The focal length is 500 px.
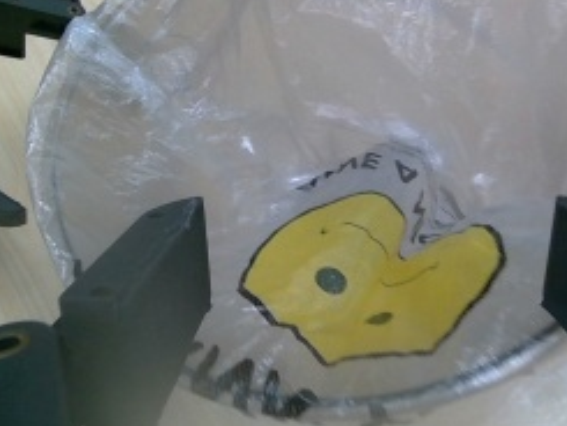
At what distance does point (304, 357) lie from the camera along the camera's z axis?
110mm

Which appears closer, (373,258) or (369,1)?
(373,258)

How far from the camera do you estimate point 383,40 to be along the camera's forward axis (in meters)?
0.181

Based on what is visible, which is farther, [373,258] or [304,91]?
[304,91]

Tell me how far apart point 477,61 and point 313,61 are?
60 millimetres

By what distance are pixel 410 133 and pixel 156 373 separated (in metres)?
0.141

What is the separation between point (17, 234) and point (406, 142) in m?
0.262

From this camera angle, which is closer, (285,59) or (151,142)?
(151,142)

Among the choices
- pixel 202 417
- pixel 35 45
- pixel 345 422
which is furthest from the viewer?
pixel 35 45

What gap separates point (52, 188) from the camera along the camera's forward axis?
0.131 metres

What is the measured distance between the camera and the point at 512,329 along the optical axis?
0.095 meters

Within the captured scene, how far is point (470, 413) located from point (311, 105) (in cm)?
16.2

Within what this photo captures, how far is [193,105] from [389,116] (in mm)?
74

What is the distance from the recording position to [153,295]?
78 mm

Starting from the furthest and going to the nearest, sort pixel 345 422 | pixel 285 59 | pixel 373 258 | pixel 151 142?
pixel 285 59, pixel 151 142, pixel 373 258, pixel 345 422

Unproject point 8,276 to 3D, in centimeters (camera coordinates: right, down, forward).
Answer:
(-16.5, 3.8, 32.3)

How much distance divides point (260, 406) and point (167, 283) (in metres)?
0.036

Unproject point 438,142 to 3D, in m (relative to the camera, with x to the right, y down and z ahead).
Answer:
(0.059, -0.027, 0.186)

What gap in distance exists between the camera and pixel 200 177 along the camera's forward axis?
6.98 inches

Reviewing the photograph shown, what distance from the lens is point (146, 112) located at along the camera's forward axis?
0.162m

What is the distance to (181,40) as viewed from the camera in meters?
0.170

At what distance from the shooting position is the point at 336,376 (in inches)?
4.13

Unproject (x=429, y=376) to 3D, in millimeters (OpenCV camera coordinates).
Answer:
(29, 33, 100)
